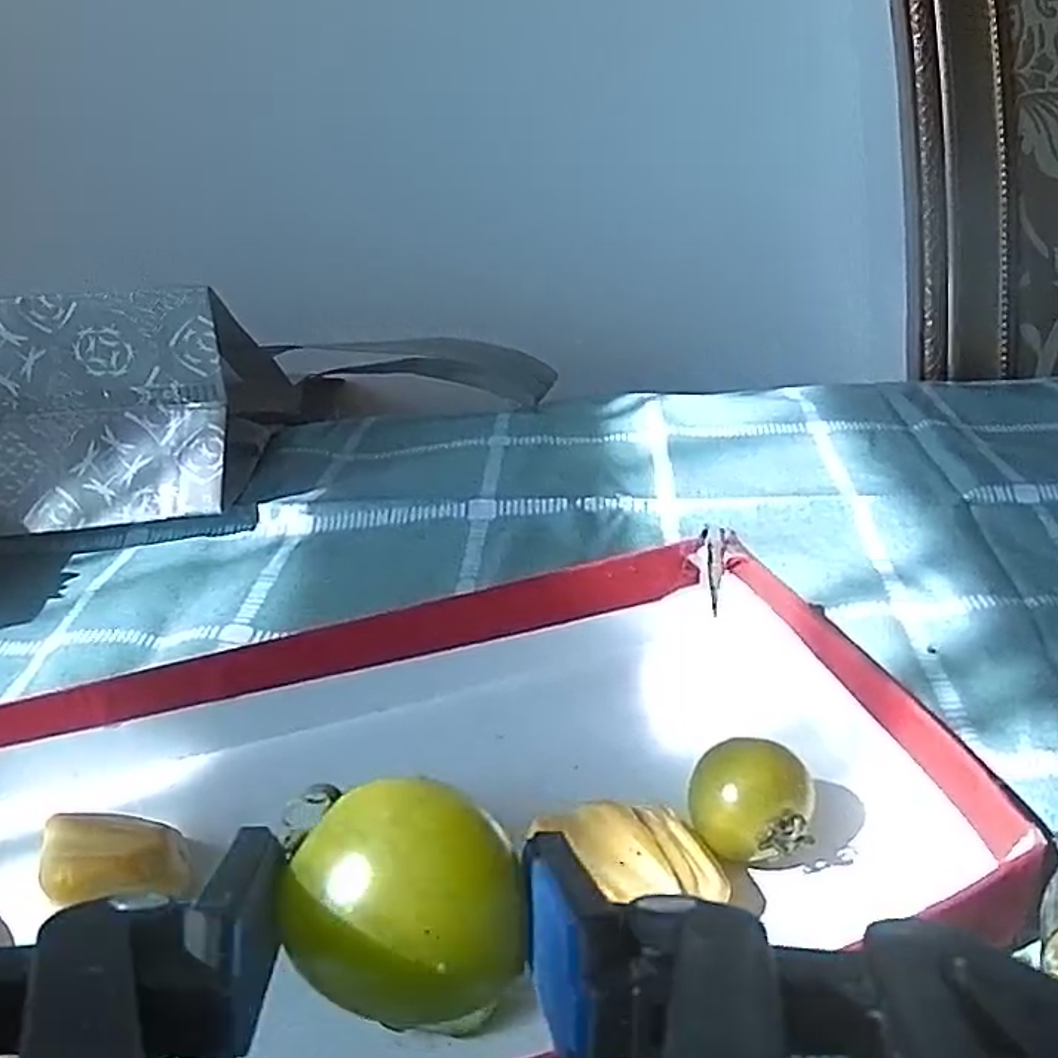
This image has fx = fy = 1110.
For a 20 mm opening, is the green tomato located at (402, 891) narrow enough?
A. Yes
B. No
B
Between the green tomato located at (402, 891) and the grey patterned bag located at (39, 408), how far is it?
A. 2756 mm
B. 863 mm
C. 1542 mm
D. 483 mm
D
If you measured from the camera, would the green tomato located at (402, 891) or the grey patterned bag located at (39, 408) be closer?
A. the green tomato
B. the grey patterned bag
A
